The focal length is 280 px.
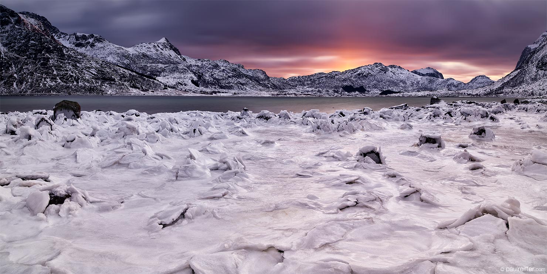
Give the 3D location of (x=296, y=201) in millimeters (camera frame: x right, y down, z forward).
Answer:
(378, 1043, 4484)

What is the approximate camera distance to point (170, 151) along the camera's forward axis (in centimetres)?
885

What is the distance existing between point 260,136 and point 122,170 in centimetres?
687

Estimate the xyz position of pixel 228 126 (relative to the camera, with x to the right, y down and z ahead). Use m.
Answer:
(-2.50, -0.61, 15.55)

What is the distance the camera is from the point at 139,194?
485cm

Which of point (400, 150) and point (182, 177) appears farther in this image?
point (400, 150)

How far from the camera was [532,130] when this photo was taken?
1309 cm

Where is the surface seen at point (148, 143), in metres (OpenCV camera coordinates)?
(-4.23, 0.22, 9.46)

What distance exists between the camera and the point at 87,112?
54.3 feet

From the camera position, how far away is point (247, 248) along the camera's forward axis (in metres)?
2.91

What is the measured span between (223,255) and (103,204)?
2576mm

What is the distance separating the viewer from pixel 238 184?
17.7ft

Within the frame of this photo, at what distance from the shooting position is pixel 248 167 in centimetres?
691

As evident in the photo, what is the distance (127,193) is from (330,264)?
397cm

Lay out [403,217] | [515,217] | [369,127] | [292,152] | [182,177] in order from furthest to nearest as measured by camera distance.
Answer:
1. [369,127]
2. [292,152]
3. [182,177]
4. [403,217]
5. [515,217]

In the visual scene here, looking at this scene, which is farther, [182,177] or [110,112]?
[110,112]

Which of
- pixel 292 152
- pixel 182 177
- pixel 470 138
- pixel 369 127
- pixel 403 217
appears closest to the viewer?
pixel 403 217

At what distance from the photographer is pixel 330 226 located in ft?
11.2

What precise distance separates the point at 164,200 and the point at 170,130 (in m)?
7.65

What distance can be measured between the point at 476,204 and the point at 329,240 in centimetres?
268

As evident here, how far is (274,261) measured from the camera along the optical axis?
2.72 metres

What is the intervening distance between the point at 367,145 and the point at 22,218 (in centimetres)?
669

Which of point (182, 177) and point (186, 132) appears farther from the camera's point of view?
point (186, 132)
